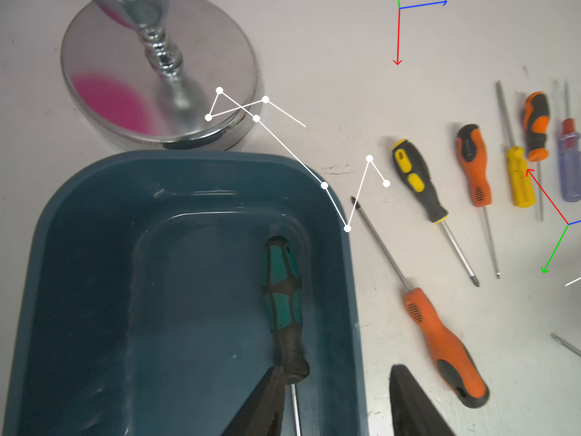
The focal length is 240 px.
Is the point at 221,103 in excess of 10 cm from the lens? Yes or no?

yes

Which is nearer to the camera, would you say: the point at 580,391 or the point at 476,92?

the point at 580,391

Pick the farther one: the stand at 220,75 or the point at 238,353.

the stand at 220,75

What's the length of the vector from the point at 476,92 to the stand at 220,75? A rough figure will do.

30 cm

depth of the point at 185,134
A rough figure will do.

22 cm

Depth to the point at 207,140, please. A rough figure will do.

23 cm

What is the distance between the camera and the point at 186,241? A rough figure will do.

21 cm

